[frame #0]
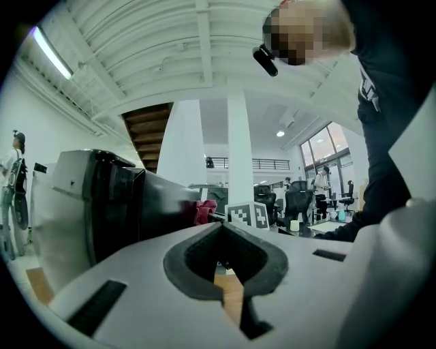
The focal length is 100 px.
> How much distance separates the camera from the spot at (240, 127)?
Estimated at 106.1cm.
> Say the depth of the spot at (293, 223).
Maybe 83.1cm.
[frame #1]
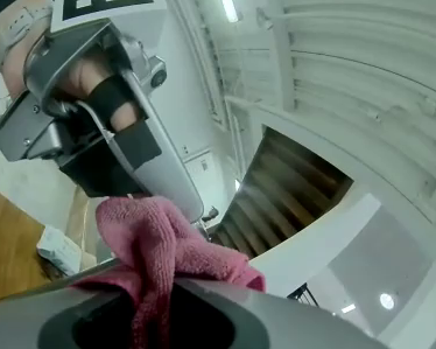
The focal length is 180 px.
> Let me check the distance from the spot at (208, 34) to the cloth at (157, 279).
The distance is about 353.4cm.
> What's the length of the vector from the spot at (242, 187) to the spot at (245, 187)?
Just about 3.7cm.
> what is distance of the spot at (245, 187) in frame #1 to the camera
It's 298.1cm away.
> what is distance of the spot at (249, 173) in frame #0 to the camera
Its depth is about 93.7cm.
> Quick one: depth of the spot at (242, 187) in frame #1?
Depth: 298.7cm.
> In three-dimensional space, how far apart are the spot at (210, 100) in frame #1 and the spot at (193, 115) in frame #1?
About 43.0cm, straight-line.
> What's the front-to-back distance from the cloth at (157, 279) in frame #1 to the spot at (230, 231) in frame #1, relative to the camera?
Looks like 312.7cm.
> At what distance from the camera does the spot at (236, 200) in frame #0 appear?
The camera is 88.0cm from the spot at (236, 200) in frame #0.
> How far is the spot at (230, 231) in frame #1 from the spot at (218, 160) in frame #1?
Just about 181.8cm.
